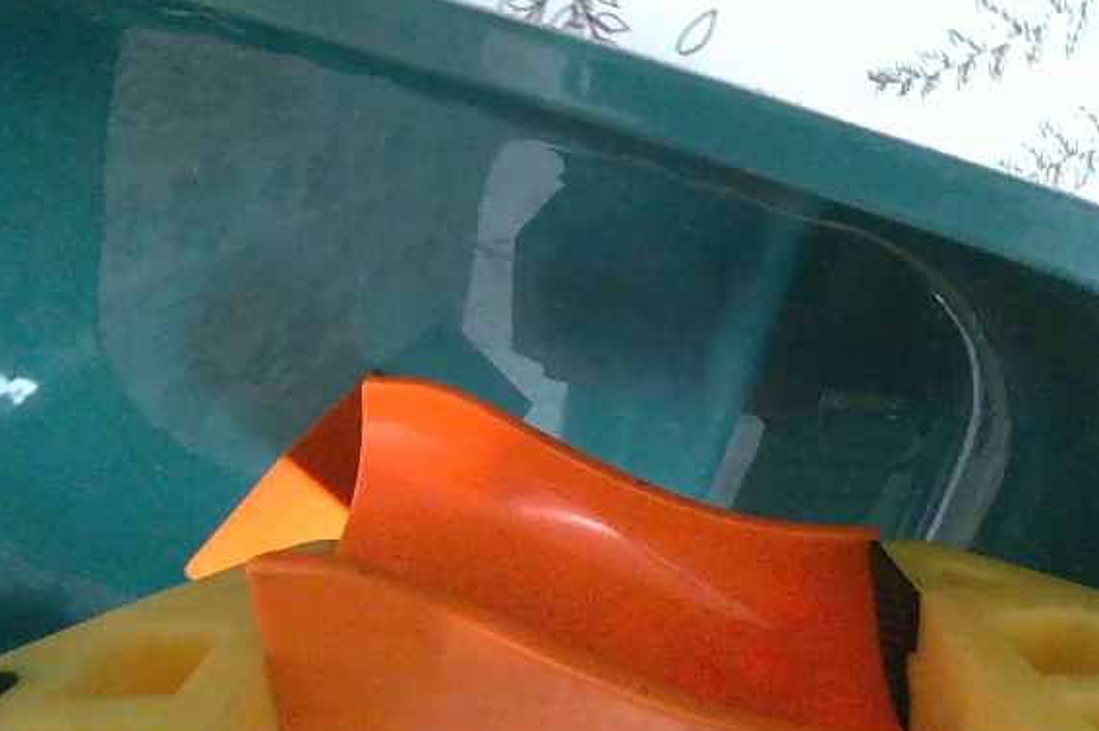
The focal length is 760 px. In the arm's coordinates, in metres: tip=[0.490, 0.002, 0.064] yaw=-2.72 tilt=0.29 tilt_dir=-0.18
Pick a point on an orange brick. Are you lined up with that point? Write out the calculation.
Orange brick: at (564, 544)
Spot straight below the gripper: (671, 425)
Gap right in the image ≈ -0.001 m
Gap up in the image ≈ 0.018 m (measured parallel to the ground, though from here the point appears below the landing spot)
Image right, in the arm's axes = (cos(yaw), sin(yaw)) = (cos(-2.72), sin(-2.72)) = (-0.912, -0.409)
Image up, in the arm's axes = (-sin(yaw), cos(yaw)) = (0.409, -0.912)
Move = gap right · image right + gap up · image up = -0.001 · (-0.912, -0.409) + 0.018 · (0.409, -0.912) = (0.008, -0.016) m
Goal = tip + move = (0.490, 0.002) + (0.008, -0.016) = (0.498, -0.014) m
Length of the move = √(0.008² + (-0.016)²) = 0.018 m
Lined up (within 0.02 m)? 0.018 < 0.02, so yes
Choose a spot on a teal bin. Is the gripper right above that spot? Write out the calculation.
Teal bin: at (467, 254)
Spot straight below the gripper: (671, 425)
Gap right in the image ≈ -0.037 m
Gap up in the image ≈ 0.031 m
Image right, in the arm's axes = (cos(yaw), sin(yaw)) = (cos(-2.72), sin(-2.72)) = (-0.912, -0.409)
Image up, in the arm's axes = (-sin(yaw), cos(yaw)) = (0.409, -0.912)
Move = gap right · image right + gap up · image up = -0.037 · (-0.912, -0.409) + 0.031 · (0.409, -0.912) = (0.046, -0.013) m
Goal = tip + move = (0.490, 0.002) + (0.046, -0.013) = (0.536, -0.011) m
Length of the move = √(0.046² + (-0.013)²) = 0.048 m
Lined up (within 0.02 m)? 0.048 ≥ 0.02, so no
